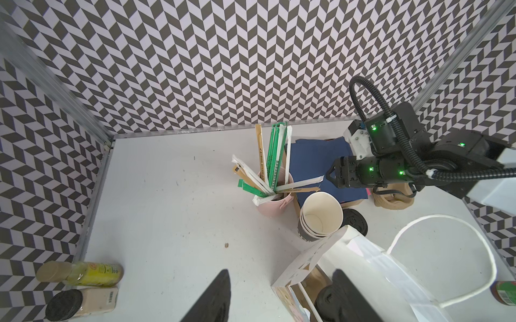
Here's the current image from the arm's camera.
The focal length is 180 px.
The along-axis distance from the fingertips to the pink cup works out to 318 millimetres.
